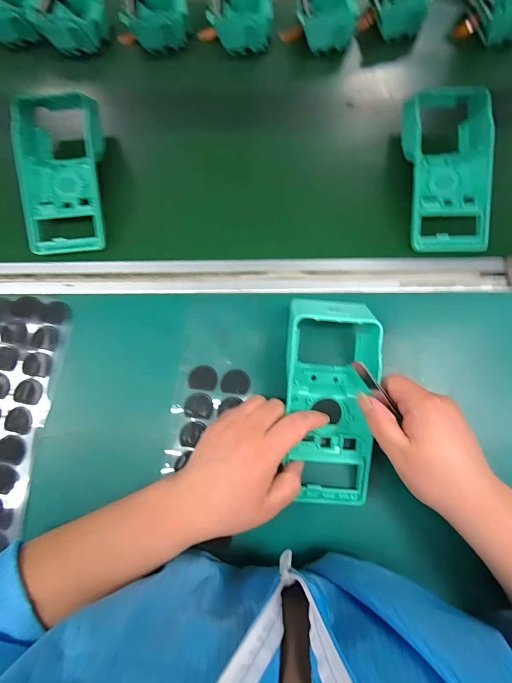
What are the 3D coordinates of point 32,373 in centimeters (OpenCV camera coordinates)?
(-23.2, 3.4, 34.5)

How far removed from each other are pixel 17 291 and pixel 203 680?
383 mm

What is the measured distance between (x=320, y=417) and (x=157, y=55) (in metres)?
0.537

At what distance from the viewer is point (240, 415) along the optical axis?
0.958 feet

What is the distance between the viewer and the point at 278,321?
1.131ft

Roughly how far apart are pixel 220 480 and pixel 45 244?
32.6 cm

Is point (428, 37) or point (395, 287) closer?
point (395, 287)

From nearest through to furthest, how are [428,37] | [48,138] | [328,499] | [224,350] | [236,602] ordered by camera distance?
[236,602], [328,499], [224,350], [48,138], [428,37]

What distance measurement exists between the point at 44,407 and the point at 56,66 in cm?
47.7

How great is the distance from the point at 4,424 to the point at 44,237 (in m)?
0.210

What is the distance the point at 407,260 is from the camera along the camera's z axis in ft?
1.263

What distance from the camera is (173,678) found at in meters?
0.176

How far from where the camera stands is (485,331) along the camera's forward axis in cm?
42.6

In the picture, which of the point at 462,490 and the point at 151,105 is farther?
the point at 151,105

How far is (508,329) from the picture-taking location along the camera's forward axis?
1.340ft

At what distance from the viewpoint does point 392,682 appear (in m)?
0.173

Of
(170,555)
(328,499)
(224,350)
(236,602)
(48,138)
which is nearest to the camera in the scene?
(236,602)

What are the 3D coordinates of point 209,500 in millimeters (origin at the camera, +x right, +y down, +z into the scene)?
(-37, 124, 259)

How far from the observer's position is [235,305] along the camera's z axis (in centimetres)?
35.7

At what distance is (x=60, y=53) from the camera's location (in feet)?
1.478

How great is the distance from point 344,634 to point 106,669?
0.446ft

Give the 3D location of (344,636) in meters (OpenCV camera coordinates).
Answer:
(0.053, 0.177, 0.199)

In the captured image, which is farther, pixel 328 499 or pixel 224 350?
pixel 224 350
